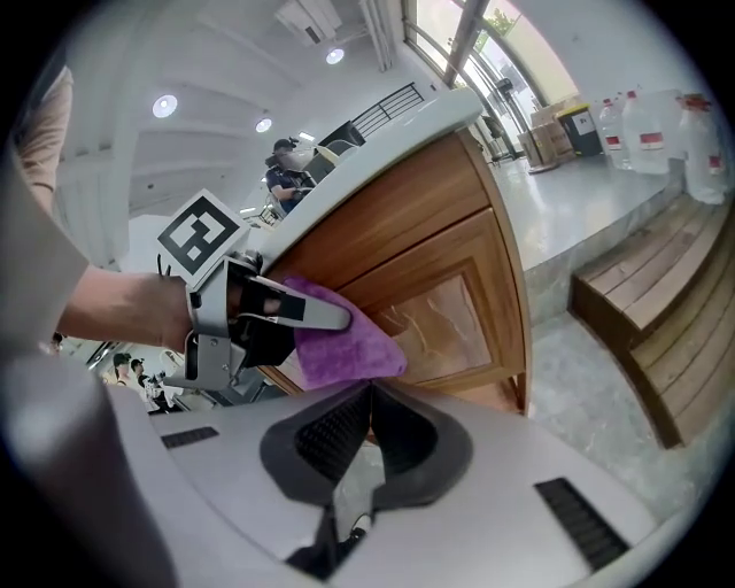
the sink cabinet @ (442, 247) z-depth = 16.6 cm
straight-line distance the spot at (230, 396) to the sink cabinet @ (442, 247) = 110.5 cm
range to the spot at (261, 376) = 88.7 cm
the purple cloth @ (350, 341) to the spot at (232, 276) dist = 12.9 cm
excess range of the spot at (230, 396) relative to the purple cloth @ (350, 341) = 48.7 cm
the spot at (417, 269) z-depth = 18.5 cm
